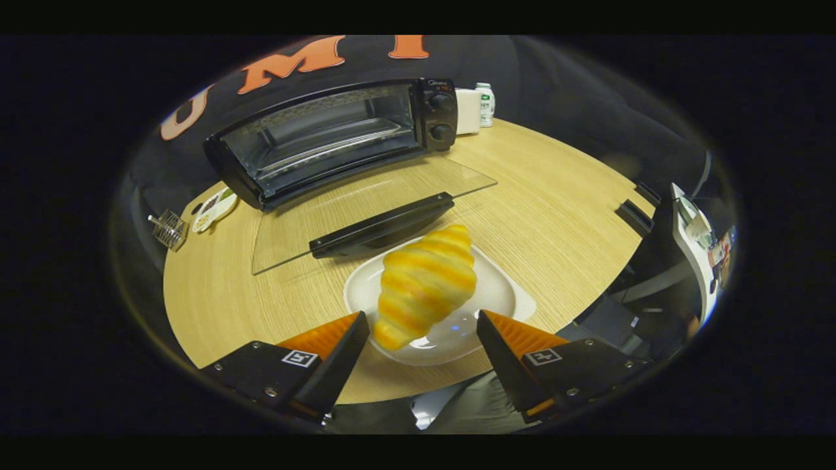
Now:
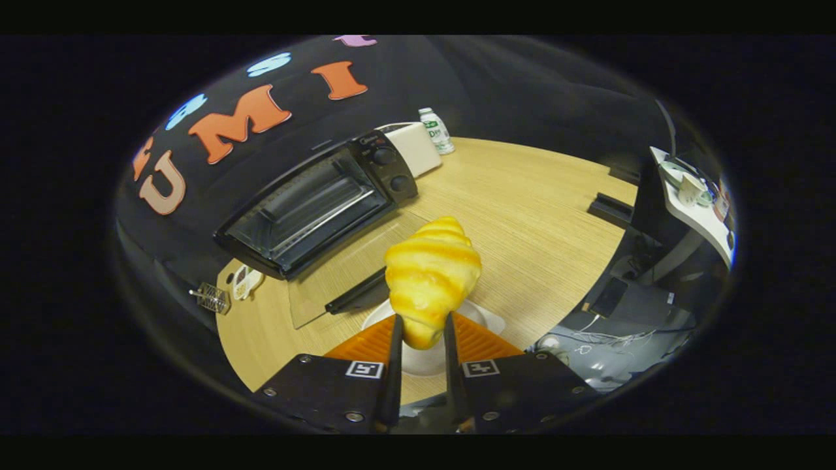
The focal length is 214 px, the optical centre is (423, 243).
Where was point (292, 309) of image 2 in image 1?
[256, 248]
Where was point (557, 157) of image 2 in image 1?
[590, 162]
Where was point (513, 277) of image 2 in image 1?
[548, 257]
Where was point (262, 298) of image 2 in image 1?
[224, 232]
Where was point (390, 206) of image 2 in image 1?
[419, 151]
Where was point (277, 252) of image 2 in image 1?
[265, 173]
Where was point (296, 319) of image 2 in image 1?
[257, 262]
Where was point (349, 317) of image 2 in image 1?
[332, 267]
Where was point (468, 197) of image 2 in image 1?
[506, 164]
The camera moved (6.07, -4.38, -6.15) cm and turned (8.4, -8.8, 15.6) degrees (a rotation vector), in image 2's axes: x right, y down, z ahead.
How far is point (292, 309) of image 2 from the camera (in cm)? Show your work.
Match in image 1: (256, 248)
Lens distortion: too large to triangulate
Depth by eye ≈ 32.8 cm
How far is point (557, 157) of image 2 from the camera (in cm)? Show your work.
Match in image 1: (590, 162)
Lens distortion: too large to triangulate
Depth by eye ≈ 38.4 cm
